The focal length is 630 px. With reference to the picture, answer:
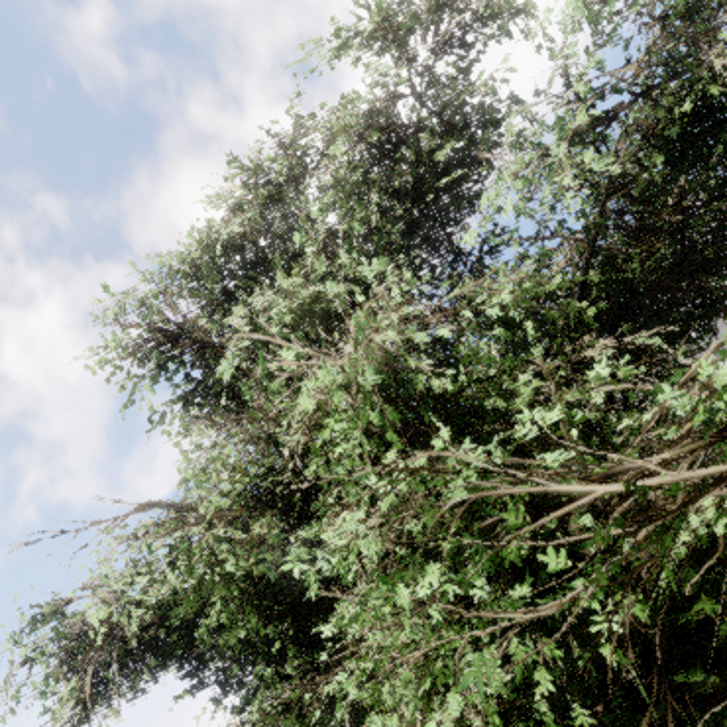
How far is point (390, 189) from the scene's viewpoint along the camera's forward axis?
21.5 feet

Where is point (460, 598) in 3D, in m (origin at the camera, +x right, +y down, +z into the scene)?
(0.35, 0.87, 2.31)

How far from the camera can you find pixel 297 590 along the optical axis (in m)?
4.42

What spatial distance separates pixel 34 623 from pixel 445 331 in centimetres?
409

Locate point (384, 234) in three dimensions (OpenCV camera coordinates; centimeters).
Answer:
(19, -139, 712)

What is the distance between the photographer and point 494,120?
6.34 meters

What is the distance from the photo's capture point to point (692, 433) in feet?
6.49

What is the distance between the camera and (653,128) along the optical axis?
5.23 metres

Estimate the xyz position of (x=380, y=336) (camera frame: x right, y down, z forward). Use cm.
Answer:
(7, -12, 298)

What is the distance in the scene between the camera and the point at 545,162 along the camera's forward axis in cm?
474

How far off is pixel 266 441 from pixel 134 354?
8.50 feet

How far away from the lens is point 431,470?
6.09 feet

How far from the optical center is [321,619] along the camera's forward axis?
15.6ft

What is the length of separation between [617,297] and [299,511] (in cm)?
340

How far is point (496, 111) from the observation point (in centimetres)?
621
